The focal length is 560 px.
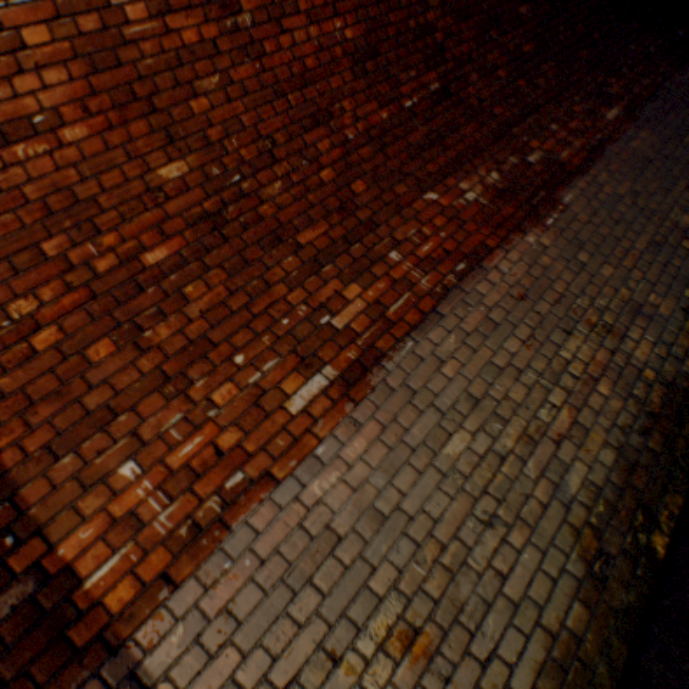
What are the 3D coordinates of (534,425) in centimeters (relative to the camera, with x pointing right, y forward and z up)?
(102, 318, -45)

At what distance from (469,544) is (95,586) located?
1630 millimetres

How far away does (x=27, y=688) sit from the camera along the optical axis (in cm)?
182

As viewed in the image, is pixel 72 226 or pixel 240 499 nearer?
pixel 240 499

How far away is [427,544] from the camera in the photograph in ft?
8.45

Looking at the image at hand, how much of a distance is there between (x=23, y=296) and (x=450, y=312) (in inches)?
95.2

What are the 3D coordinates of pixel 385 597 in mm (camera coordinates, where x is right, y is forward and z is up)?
(165, 2376, -1063)

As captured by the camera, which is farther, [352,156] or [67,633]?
[352,156]

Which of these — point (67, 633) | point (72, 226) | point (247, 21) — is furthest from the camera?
point (247, 21)

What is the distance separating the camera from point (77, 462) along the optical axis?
7.58ft

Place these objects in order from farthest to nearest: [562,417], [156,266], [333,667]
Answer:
[562,417] > [156,266] > [333,667]

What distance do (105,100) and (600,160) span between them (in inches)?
172

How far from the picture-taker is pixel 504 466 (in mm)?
2963

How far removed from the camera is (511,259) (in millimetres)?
4088

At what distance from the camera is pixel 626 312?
13.2 feet

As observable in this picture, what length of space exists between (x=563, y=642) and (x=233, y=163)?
3.04m

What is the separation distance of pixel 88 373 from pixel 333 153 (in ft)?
7.76

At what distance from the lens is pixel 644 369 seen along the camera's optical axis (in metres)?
3.71

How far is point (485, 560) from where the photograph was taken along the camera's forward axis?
103 inches

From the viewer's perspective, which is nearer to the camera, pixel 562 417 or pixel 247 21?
pixel 562 417

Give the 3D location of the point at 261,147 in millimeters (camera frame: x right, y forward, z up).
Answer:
(-548, 3607, 1278)

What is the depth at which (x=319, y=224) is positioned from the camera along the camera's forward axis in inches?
144

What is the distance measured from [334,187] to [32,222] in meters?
1.99
